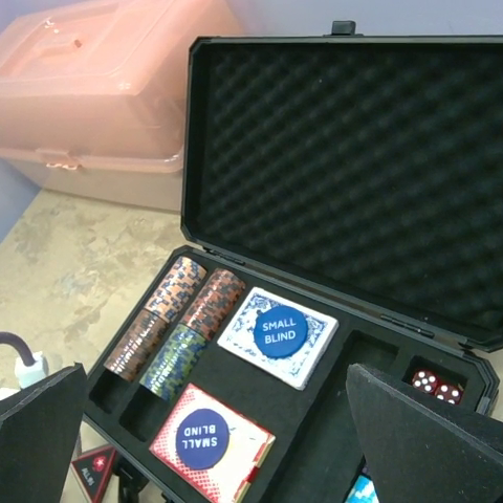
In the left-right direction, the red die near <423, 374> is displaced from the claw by 15.5 centimetres right.
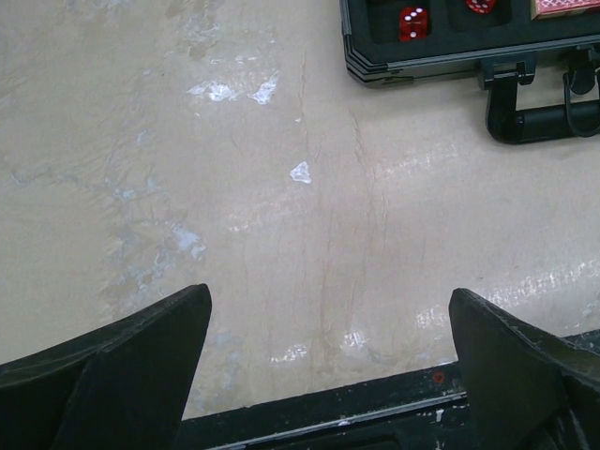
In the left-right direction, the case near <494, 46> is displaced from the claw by 10.2 centimetres right.
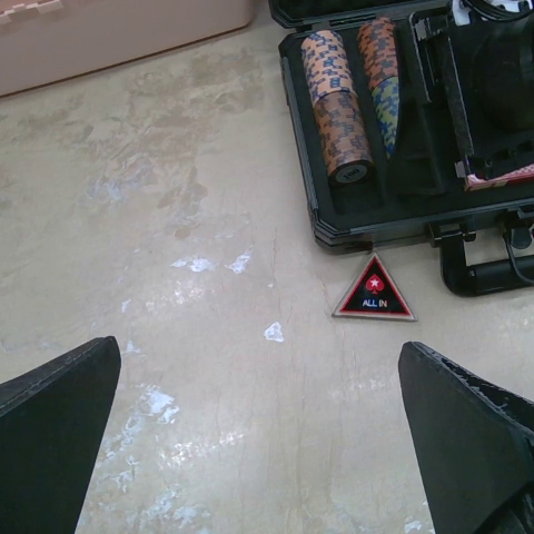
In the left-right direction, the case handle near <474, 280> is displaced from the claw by 16.3 centimetres right.
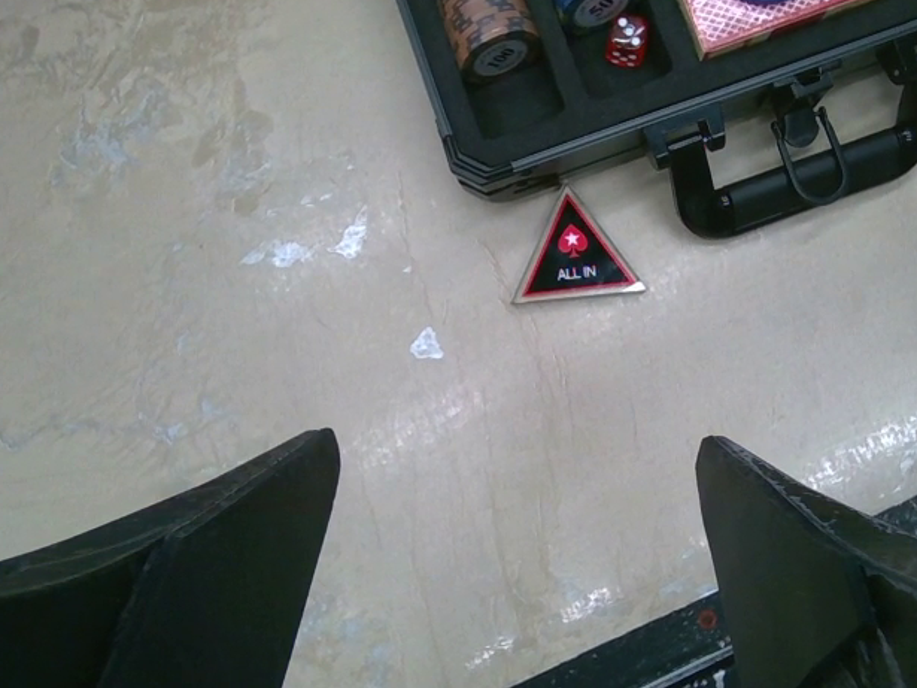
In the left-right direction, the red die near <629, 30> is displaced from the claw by 4.5 centimetres right.
